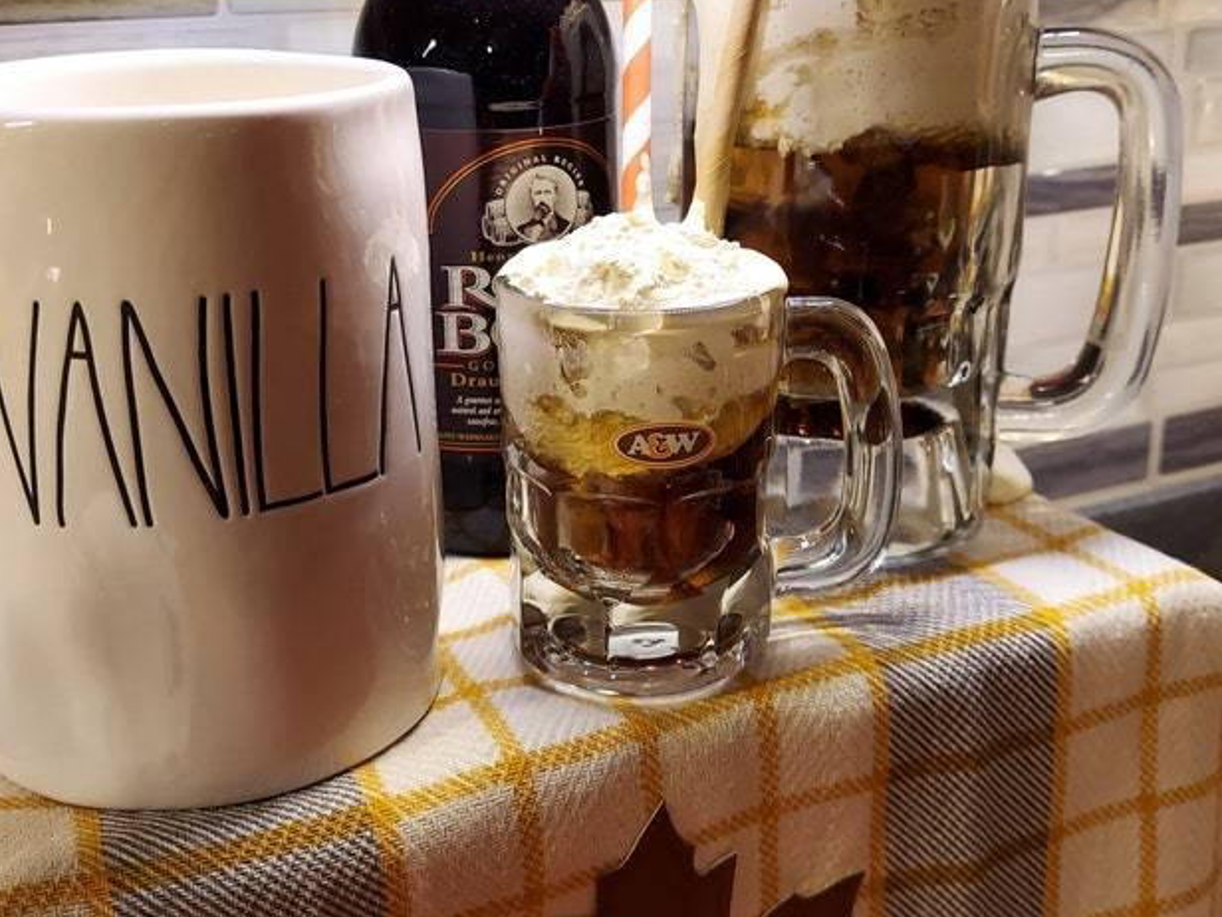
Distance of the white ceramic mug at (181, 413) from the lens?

401 millimeters.

